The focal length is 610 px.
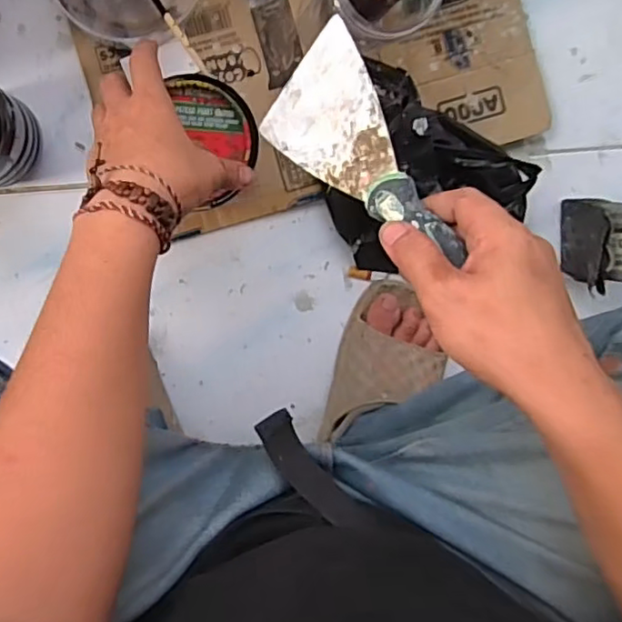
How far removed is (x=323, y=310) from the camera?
0.625m

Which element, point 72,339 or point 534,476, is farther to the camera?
point 534,476

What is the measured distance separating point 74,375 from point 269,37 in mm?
412

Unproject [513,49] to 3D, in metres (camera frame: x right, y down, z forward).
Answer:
(0.196, -0.258, 0.600)

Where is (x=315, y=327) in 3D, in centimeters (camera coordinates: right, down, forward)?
(0.1, 1.4, 62.7)

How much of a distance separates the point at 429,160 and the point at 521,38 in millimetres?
191

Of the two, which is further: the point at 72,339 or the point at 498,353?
the point at 498,353

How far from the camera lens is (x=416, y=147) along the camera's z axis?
51.6 centimetres

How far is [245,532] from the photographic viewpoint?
34.2 centimetres

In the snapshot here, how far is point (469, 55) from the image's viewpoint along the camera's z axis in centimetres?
59.3

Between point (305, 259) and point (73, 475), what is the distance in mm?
385

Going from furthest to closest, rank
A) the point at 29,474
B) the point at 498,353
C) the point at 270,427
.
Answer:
the point at 270,427, the point at 498,353, the point at 29,474

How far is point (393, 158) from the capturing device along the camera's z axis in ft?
1.171

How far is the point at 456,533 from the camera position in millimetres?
373

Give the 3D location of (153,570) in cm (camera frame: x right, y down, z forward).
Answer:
(-8.4, 13.4, 32.6)

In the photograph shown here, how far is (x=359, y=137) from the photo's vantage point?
36.7 cm

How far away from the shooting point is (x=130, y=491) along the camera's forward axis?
11.25 inches

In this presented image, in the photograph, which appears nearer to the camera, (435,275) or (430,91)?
(435,275)

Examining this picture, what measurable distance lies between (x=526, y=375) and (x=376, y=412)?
0.261 m

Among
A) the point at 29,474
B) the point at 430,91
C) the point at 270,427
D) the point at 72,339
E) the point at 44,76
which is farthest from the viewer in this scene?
the point at 430,91

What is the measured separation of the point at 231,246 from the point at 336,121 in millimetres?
239

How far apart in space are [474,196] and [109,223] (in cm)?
19.6

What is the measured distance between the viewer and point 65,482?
25.3 cm
